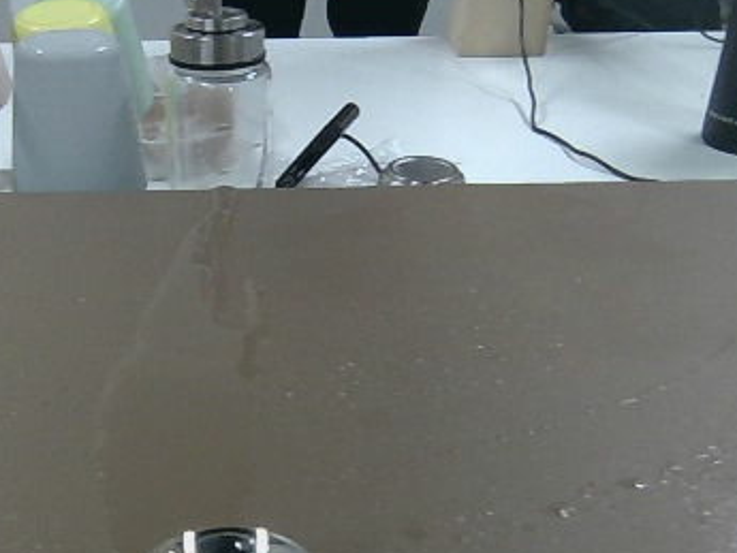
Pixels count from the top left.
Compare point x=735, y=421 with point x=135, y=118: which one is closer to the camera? Point x=735, y=421 sits closer.
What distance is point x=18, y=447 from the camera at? Approximately 12.0 in.
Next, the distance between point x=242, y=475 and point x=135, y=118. It's about 11.6 in.
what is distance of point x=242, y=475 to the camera 11.8 in from the camera.
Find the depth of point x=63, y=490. It's 11.3 in away.
